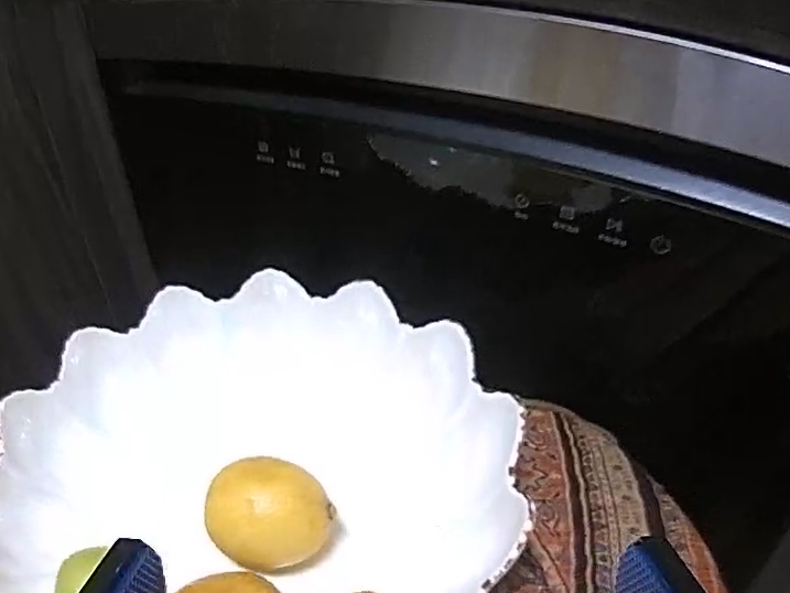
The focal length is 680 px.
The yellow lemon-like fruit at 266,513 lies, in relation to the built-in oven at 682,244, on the left side of it in the image.
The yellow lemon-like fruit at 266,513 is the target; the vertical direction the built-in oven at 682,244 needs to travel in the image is down.
